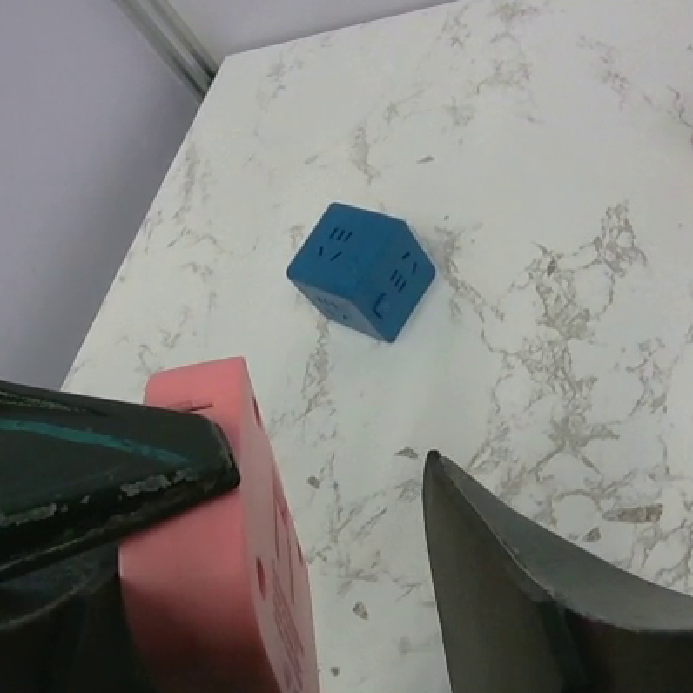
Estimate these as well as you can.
Would a person facing the camera see the blue cube at (363, 269) to the right of the red plug adapter at (215, 582)?
[A] no
[B] yes
[A] no
Trimming the picture strip by strip from its bottom, does the red plug adapter at (215, 582) survive longer than the blue cube at (363, 269)?
[A] no
[B] yes
[A] no
One person says the red plug adapter at (215, 582) is left of the blue cube at (363, 269) in the camera view; another says right. Which word did the mistaken person use: left or right?
[A] left
[B] right
[B] right
Tearing strips off a print of this image starting at its bottom, which of the red plug adapter at (215, 582) or the blue cube at (363, 269) is torn away first?
[A] the blue cube
[B] the red plug adapter
[B] the red plug adapter
